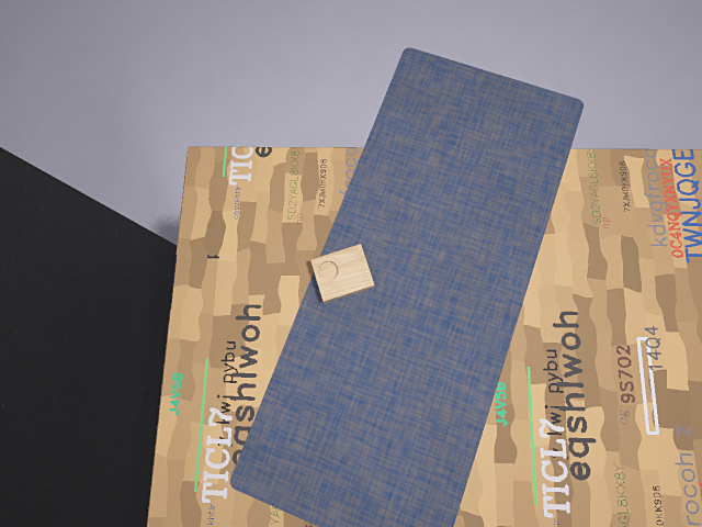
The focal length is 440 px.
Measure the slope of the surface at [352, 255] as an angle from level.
Around 0 deg
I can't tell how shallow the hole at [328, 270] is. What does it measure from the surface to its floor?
Around 0.6 cm
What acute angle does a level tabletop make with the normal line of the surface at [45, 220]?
Around 0 deg
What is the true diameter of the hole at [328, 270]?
Around 2.4 cm
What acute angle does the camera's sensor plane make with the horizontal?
Around 12 deg
